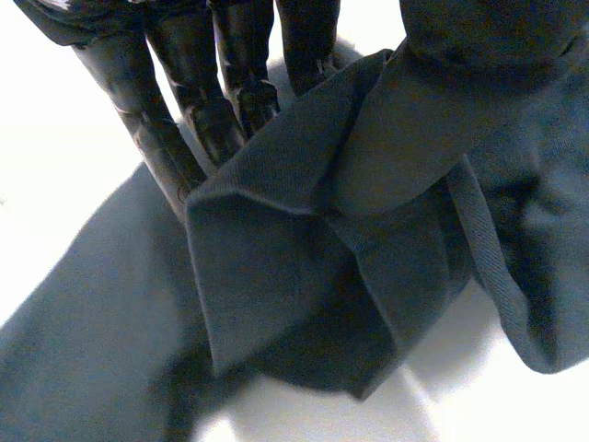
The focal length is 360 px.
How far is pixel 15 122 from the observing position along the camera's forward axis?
0.608 metres

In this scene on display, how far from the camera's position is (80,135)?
654mm

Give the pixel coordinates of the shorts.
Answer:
[303,276]
